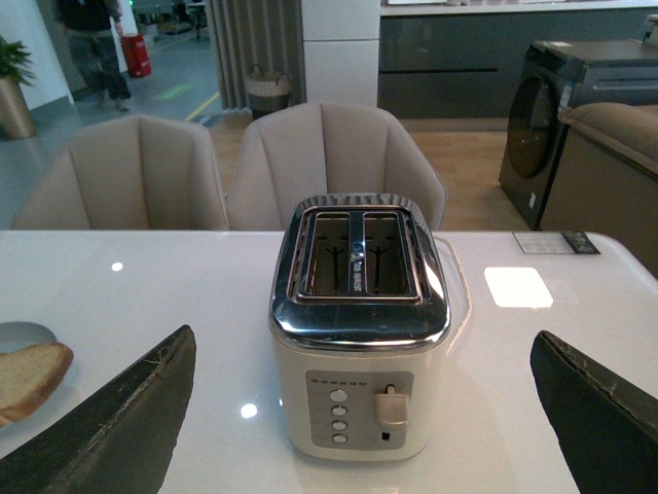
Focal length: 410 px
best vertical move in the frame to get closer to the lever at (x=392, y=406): down
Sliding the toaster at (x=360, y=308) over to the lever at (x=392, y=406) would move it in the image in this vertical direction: down.
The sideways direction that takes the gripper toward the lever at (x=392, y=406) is right.
